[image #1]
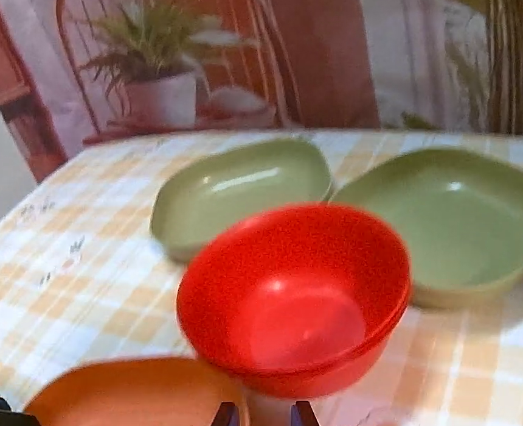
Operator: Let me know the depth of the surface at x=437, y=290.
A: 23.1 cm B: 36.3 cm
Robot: A
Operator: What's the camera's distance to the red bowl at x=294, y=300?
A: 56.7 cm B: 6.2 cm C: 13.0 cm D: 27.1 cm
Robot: D
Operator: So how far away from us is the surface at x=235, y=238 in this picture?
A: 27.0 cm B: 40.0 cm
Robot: A
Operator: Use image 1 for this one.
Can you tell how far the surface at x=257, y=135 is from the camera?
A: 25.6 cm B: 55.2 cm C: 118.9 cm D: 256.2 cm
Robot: B
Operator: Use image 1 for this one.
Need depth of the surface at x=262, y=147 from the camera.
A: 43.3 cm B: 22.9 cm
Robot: A
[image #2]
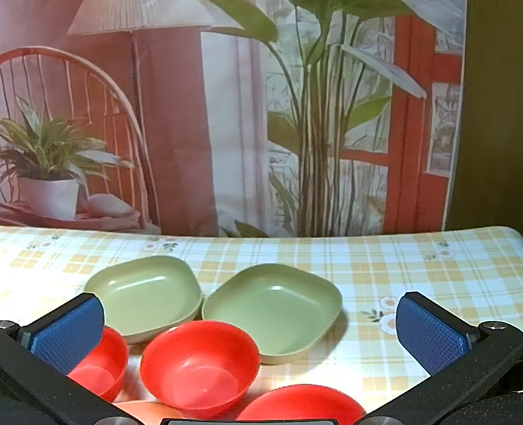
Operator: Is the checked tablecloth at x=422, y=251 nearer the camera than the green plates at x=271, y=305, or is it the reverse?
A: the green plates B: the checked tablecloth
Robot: A
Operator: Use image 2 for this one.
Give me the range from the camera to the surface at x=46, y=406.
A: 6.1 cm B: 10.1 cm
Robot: A
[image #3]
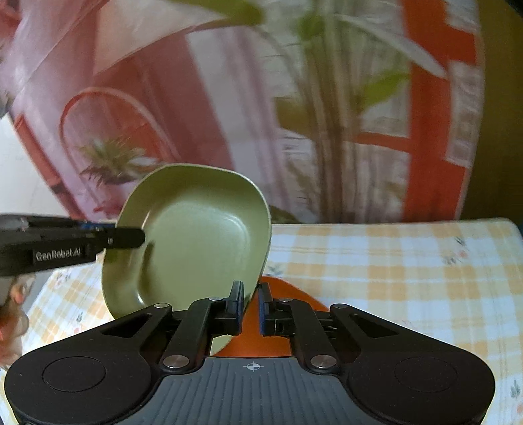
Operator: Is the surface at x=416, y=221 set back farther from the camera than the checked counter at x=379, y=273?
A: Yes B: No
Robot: A
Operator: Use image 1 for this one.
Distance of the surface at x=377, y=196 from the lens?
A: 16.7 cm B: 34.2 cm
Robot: B
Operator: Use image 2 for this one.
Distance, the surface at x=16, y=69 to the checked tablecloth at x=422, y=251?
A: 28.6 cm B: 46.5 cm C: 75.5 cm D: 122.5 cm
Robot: C
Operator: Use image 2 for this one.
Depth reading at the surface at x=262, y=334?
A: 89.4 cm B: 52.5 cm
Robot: B
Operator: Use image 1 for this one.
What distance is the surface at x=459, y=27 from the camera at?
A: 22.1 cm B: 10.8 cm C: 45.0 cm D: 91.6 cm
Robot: C
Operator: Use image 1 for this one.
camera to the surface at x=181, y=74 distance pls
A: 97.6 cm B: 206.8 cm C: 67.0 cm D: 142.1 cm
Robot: C
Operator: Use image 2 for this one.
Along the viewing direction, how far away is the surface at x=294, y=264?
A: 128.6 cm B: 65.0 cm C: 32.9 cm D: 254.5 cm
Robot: B
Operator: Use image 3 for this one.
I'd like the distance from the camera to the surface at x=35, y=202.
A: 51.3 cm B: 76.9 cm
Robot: B
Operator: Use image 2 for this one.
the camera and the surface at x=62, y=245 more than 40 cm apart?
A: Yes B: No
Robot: A
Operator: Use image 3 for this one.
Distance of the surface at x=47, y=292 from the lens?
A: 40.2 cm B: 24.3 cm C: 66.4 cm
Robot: A
